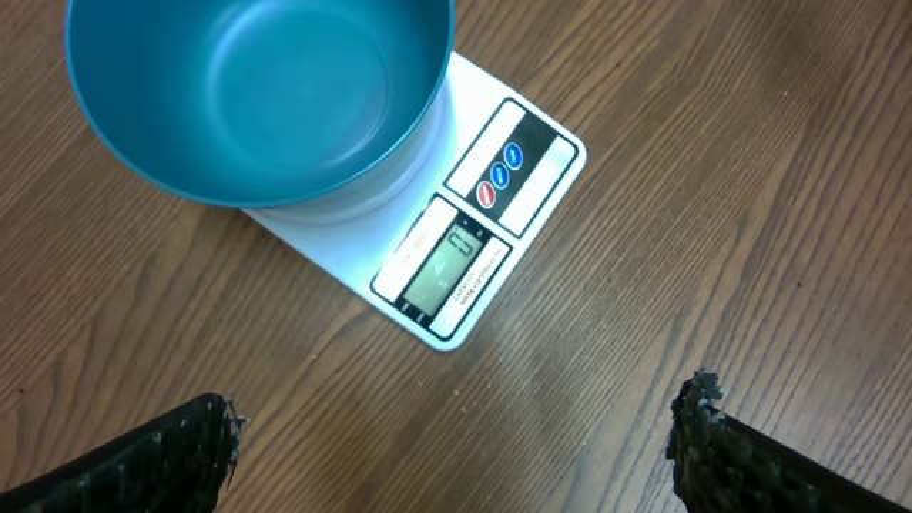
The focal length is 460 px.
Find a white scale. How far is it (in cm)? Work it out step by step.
Position in the image: (419, 234)
Opposite edges: (347, 287), (497, 80)
Apparent size = √((497 − 347)² + (287 − 80)²) = 256 px
True size ≈ 15.1 cm
Depth = focal length × true size ÷ apparent size = 460 × 15.1 ÷ 256 = 27.1 cm
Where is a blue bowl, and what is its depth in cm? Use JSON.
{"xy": [251, 97], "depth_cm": 25.8}
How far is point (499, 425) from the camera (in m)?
0.272
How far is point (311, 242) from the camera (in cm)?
26.4
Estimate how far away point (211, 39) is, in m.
0.257
